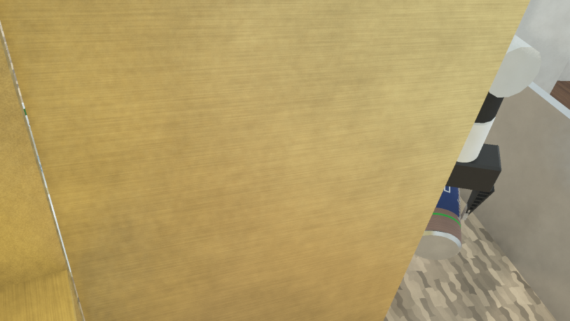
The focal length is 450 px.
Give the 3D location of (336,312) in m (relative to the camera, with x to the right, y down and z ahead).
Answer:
(0.061, 0.180, 0.536)

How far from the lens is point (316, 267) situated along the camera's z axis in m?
0.459

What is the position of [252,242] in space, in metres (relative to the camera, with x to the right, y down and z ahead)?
(-0.029, 0.073, 0.398)

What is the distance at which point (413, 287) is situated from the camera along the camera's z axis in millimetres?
722

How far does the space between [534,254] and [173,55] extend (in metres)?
0.705

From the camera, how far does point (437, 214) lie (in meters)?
0.624

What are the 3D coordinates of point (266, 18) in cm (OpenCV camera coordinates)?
(-1.1, -8.5, 26.9)

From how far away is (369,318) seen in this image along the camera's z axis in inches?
22.82

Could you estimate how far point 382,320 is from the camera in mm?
595

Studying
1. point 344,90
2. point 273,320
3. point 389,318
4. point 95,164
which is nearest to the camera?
point 95,164

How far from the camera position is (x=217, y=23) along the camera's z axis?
26.0 centimetres

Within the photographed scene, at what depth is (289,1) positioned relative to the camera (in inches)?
10.52

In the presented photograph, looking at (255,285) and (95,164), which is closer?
(95,164)

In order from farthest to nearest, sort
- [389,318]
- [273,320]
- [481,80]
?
[389,318] → [273,320] → [481,80]

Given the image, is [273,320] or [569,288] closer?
[273,320]

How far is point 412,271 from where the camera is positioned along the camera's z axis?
2.454 ft

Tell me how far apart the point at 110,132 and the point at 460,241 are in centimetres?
50.2

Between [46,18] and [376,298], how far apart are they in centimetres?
46.3

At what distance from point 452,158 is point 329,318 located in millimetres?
247

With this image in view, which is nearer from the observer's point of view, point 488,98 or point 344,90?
point 344,90

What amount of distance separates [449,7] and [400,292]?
1.684 ft

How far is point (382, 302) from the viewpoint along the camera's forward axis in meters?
0.563

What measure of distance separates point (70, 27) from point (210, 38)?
7.4 centimetres
